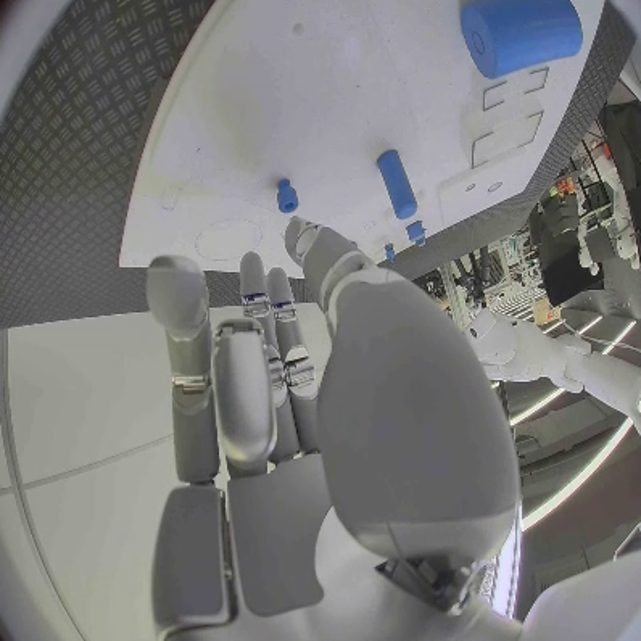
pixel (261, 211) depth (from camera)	165 millimeters
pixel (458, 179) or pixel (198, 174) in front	pixel (198, 174)
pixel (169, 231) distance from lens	146 millimeters
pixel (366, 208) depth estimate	200 millimeters
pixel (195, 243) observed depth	174 millimeters
